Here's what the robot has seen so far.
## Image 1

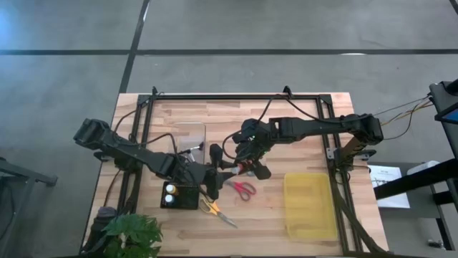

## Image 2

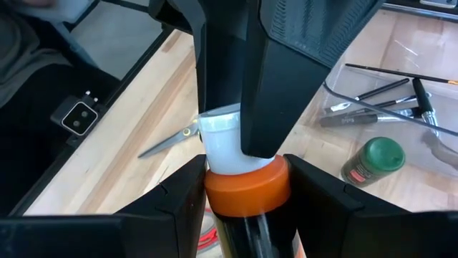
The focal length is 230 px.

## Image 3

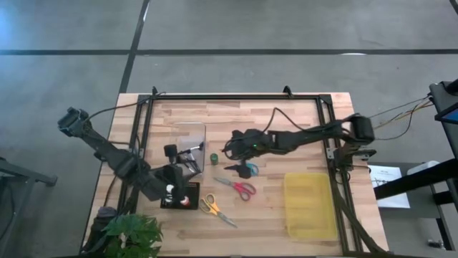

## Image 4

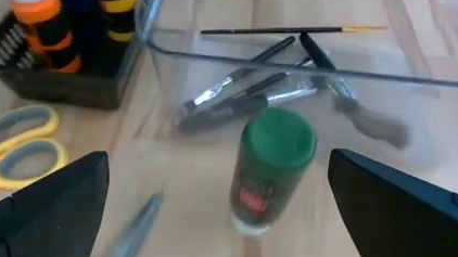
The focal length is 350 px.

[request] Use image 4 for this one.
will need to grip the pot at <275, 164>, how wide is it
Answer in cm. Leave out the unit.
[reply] 3.1
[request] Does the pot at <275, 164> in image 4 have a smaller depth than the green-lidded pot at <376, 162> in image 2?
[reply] Yes
